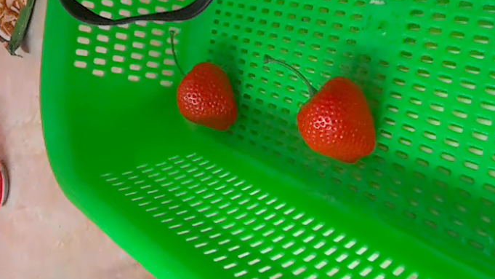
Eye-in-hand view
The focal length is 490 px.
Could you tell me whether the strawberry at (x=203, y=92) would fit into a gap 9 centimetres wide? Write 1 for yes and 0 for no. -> 1
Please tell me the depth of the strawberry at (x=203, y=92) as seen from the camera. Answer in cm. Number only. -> 32
